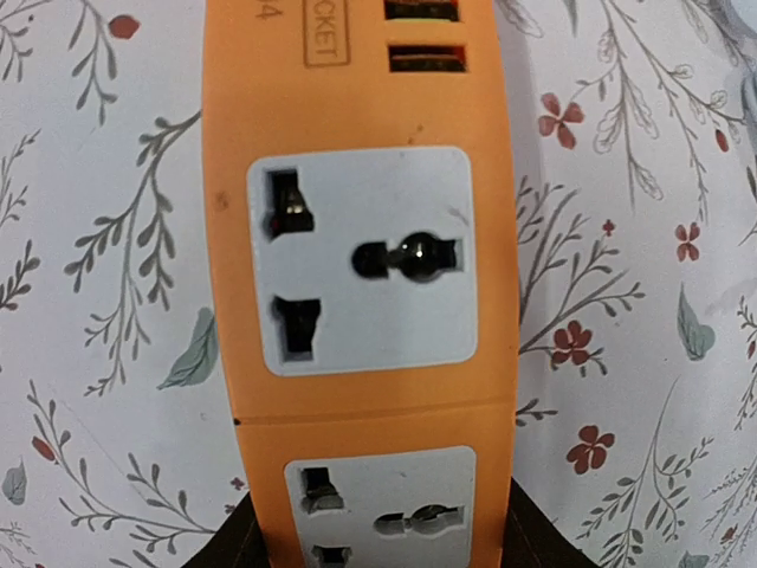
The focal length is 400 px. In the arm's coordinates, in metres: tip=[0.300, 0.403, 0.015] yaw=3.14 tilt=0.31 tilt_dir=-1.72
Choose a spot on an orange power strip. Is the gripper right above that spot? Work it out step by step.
Orange power strip: at (356, 130)
Going straight down, the gripper lands at: (385, 489)
Offset right in the picture ≈ -0.004 m
Offset up in the picture ≈ 0.079 m
Picture right, in the arm's axes = (cos(yaw), sin(yaw)) = (cos(3.14), sin(3.14)) = (-1.000, 0.002)
Picture up, in the arm's axes = (-sin(yaw), cos(yaw)) = (-0.002, -1.000)
Move = offset right × picture right + offset up × picture up = -0.004 × (-1.000, 0.002) + 0.079 × (-0.002, -1.000) = (0.004, -0.079) m
Goal = tip + move = (0.300, 0.403) + (0.004, -0.079) = (0.304, 0.324) m
Distance to move = √(0.004² + (-0.079)²) = 0.079 m
Lined up (within 0.02 m)? 0.079 ≥ 0.02, so no
